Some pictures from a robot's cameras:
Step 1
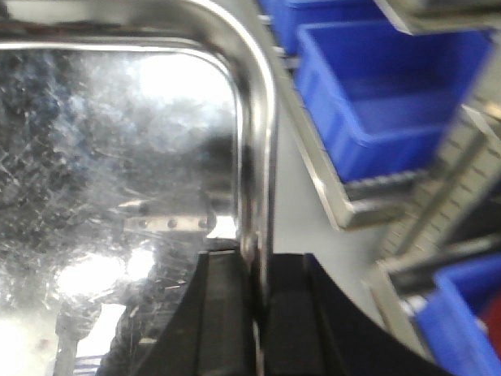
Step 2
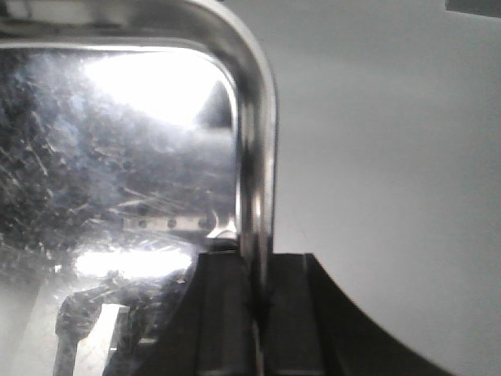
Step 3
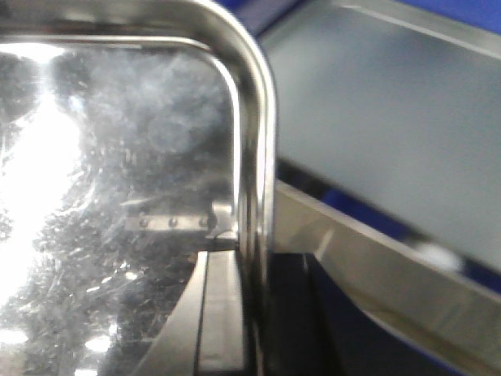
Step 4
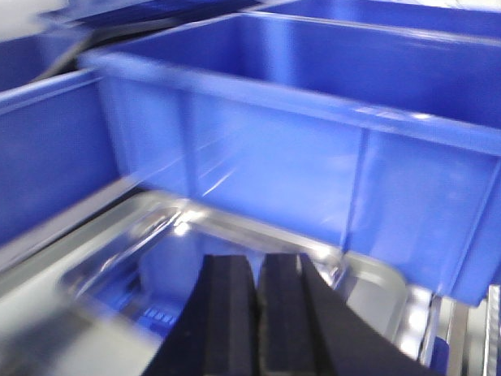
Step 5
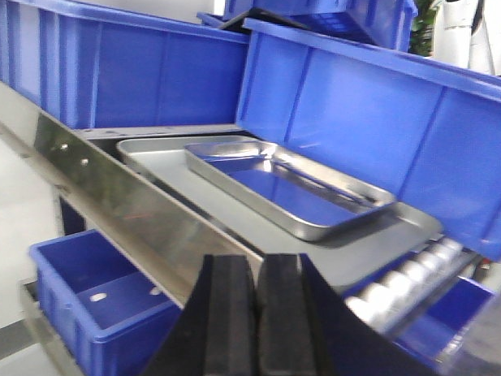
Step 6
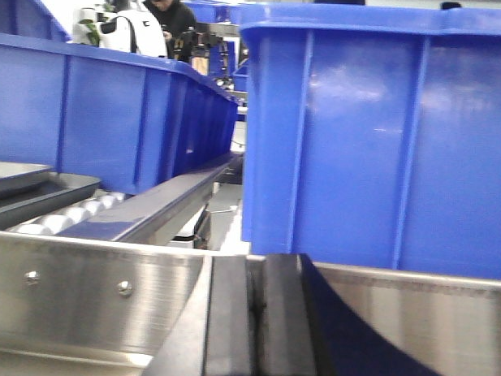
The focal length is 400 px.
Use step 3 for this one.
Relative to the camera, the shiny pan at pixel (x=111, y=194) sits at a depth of 12.3 centimeters.
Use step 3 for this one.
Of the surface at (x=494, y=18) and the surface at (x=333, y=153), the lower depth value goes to the surface at (x=333, y=153).
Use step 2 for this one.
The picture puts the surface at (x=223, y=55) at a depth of 12.4 centimeters.
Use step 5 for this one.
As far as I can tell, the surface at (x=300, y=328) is 8.6 centimeters from the camera.
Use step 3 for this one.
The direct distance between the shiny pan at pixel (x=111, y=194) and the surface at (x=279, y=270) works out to 5.6 centimeters.
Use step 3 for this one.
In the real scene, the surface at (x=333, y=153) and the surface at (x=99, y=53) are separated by 22.8 centimeters, point to point.
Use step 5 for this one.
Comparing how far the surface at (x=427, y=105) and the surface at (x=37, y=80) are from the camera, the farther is the surface at (x=37, y=80).
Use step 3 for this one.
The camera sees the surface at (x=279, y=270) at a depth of 10.5 centimeters.
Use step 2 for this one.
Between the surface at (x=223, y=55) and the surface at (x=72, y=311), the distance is 9.6 centimeters.
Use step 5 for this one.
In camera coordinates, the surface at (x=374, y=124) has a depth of 52.0 centimeters.
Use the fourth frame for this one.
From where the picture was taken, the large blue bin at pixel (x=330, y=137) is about 35.5 centimeters away.
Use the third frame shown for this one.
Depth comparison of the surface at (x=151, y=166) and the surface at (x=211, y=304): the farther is the surface at (x=151, y=166).
